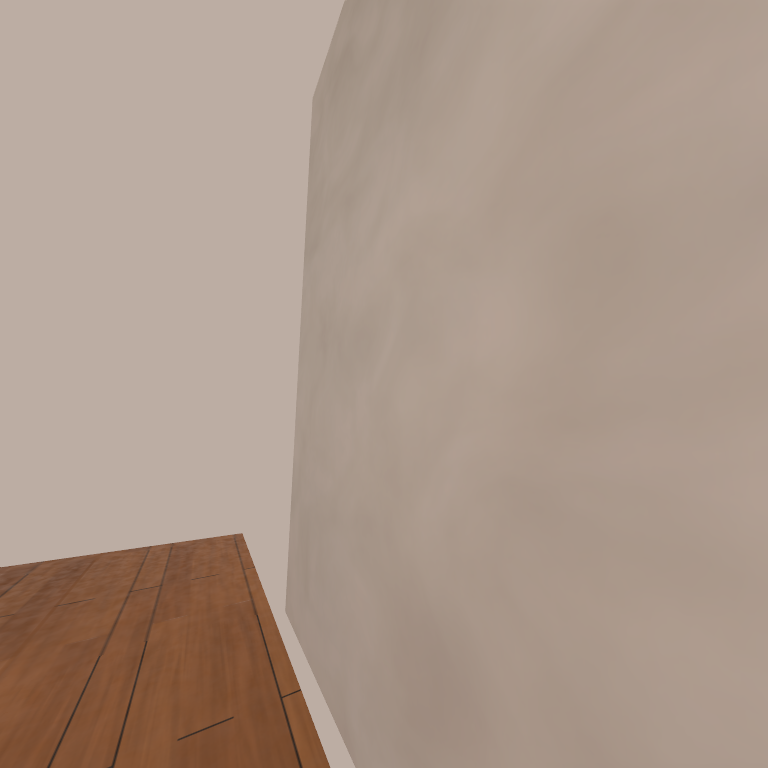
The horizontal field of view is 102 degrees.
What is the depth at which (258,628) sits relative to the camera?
1.248 metres

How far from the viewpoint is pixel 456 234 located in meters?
0.579

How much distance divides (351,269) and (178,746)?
1.387 m

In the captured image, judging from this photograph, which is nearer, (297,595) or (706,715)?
(706,715)

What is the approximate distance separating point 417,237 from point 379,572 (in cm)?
77.3

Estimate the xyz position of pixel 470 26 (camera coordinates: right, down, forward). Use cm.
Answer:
(16.8, -69.3, 59.6)

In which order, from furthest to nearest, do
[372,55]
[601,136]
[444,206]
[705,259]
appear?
[372,55] > [444,206] > [601,136] > [705,259]

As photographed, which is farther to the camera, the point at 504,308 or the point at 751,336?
the point at 504,308

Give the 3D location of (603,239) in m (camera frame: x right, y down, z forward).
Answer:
(0.253, -0.167, 0.355)

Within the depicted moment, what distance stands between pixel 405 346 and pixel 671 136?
48.6 centimetres

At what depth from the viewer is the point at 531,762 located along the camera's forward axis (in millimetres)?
375

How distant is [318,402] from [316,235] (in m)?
0.809

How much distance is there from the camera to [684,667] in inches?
10.55

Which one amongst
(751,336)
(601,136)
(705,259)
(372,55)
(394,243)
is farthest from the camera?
(372,55)

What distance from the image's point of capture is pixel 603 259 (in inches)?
13.90

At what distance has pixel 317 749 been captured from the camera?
0.775 m

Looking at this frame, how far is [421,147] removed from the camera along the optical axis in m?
0.712

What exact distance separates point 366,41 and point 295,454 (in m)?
1.618

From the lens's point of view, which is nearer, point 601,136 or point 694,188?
point 694,188

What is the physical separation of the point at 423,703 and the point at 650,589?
48.9 centimetres

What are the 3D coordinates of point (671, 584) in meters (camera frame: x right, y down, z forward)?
(0.262, 0.183, 0.280)

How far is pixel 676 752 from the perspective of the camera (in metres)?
0.268

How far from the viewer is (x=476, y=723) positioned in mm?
448
